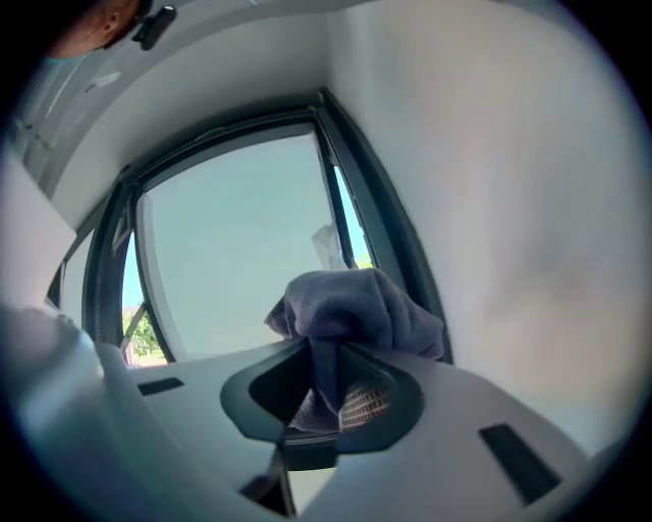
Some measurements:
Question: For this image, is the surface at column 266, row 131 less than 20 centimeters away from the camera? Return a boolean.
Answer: False

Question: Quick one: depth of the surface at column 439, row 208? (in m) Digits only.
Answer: 0.148

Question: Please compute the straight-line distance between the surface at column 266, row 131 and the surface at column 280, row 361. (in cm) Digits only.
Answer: 60.2

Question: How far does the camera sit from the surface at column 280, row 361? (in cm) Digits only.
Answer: 6.7

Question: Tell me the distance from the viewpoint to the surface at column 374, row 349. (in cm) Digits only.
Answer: 8.2

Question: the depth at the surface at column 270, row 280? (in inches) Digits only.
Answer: 18.5

